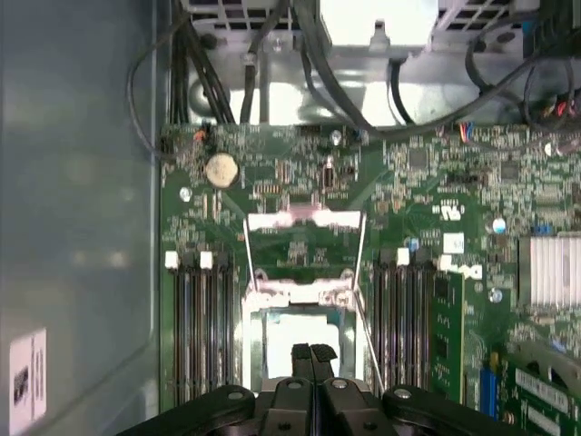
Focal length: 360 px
**If you measured from the camera, would point (x=481, y=224) or point (x=64, y=34) be closer? Return JSON.**
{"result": "point (x=64, y=34)"}

**How far is point (x=203, y=37) from point (x=505, y=249), in cm? Return JSON.**
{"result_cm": 23.8}

**Find the distance between point (x=184, y=105) and point (x=481, y=224). Give it in cm. Return JSON.**
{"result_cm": 20.8}

**Tell me the distance from the viewpoint to point (x=505, y=249). Give it in cm. Return JSON.**
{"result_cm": 22.5}

**Tell me the distance from the viewpoint to point (x=89, y=393). Give it in cm. Return JSON.**
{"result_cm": 15.3}

**What's the depth to point (x=184, y=105), in cm? Return JSON.**
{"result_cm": 24.2}

**Point (x=203, y=37) is how far from the camera, in cm? Return JSON.**
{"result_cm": 23.8}

**In this picture, how far from the camera is point (x=550, y=333), in cm? Return JSON.**
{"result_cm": 22.4}

